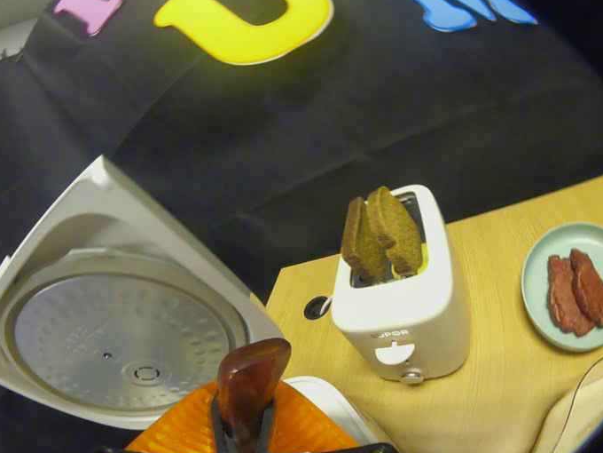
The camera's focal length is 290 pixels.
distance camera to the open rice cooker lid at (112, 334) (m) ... 0.142
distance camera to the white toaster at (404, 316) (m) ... 0.220
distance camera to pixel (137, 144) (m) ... 0.537
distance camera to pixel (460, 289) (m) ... 0.265
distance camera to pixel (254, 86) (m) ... 0.464
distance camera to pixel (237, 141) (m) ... 0.539
